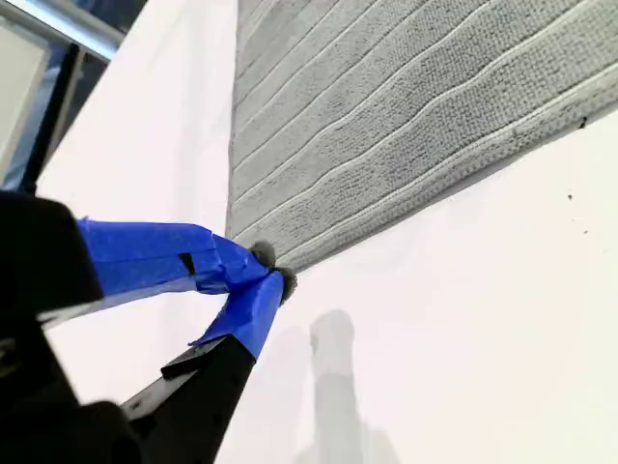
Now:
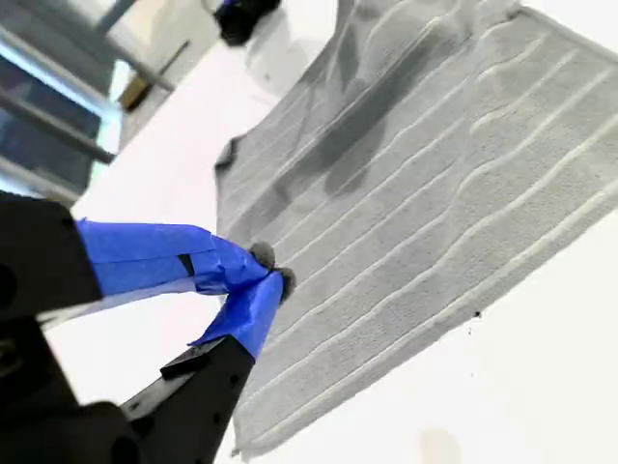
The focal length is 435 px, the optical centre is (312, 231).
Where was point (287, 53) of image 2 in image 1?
out of view
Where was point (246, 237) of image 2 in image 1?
[261, 43]
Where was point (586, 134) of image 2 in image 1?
out of view
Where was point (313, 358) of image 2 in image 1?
[312, 185]
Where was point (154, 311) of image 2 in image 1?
[160, 145]
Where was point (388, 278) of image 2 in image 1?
[438, 58]
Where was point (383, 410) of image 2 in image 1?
[396, 253]
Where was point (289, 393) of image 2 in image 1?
[276, 231]
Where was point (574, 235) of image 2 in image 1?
out of view
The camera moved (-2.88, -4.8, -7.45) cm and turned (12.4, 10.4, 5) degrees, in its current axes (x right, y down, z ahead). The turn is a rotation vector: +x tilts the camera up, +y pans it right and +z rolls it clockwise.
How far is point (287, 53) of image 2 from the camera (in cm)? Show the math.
Match in image 1: out of view, so can't triangulate
Estimated depth ≈ 40.6 cm
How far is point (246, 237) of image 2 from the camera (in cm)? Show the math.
Match in image 1: (261, 43)
Lens distortion: small
Without the rotation = (261, 43) rotated by (-12.4, -10.4, -5) degrees = (172, 150)
Parallax in y = 150 - 237 = -87 px
Pixels from centre = 150 - 231 = -81 px
Depth = (focal length * move down - pixels from centre * move ahead) / parallax = (435 * (-4.8) - (-81) * (-7.45)) / (-87) = (-2088 - 603.45) / (-87) = -2691.45 / (-87) = 30.9 cm
